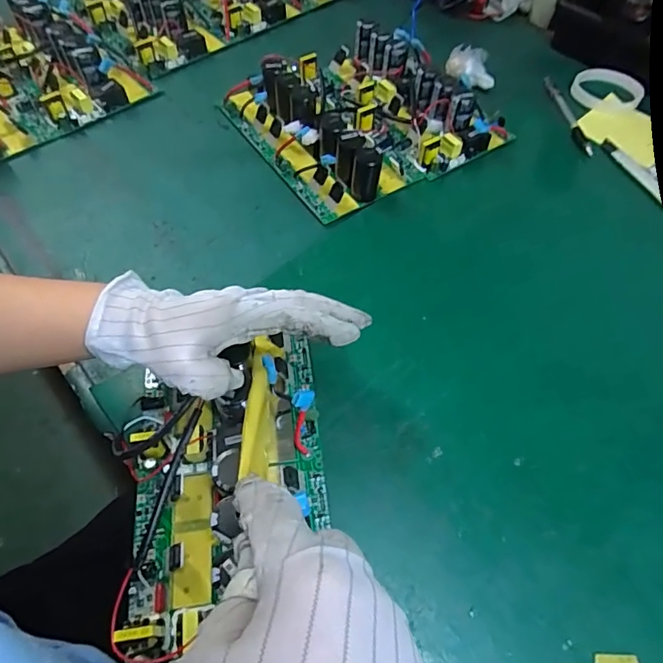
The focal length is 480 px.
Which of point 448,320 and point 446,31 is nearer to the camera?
point 448,320

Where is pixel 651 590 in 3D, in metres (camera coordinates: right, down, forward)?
(0.227, 0.183, 0.342)

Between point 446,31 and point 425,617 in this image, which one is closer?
point 425,617

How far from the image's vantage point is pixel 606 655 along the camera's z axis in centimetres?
32.2

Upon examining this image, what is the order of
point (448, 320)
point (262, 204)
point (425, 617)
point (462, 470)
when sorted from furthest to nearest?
point (262, 204)
point (448, 320)
point (462, 470)
point (425, 617)

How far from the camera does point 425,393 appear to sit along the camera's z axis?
0.414 metres

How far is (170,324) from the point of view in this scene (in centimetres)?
30.7

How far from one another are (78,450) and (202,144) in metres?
0.868

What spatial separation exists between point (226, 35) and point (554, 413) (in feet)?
2.160

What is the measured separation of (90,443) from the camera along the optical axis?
115.0 centimetres

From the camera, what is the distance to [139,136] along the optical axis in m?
0.580

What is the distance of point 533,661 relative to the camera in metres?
0.317

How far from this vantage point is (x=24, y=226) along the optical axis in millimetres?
502

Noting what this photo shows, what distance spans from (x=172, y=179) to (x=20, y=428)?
0.875 m

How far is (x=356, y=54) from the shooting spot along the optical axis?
0.659 meters

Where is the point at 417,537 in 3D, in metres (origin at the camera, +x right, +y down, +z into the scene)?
(0.064, 0.152, 0.358)

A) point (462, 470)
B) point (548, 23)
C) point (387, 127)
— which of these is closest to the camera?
point (462, 470)

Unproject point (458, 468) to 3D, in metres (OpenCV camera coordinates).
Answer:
(0.100, 0.108, 0.382)

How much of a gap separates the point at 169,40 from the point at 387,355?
1.721ft

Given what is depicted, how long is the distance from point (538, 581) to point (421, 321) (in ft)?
0.745

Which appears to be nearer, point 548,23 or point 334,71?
point 334,71

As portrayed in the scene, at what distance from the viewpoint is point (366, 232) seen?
0.509 m

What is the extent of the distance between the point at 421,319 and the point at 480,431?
11.7cm
